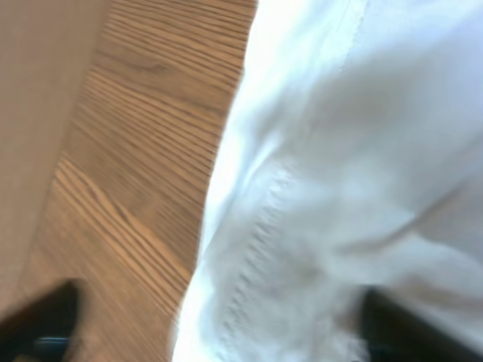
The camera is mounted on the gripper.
Robot: what's my move to the fabric located at (376, 190) in my own frame, on all axes?
a: 2.5 in right; 0.4 in up; 1.9 in forward
b: 2.5 in left; 0.4 in up; 1.9 in forward
a
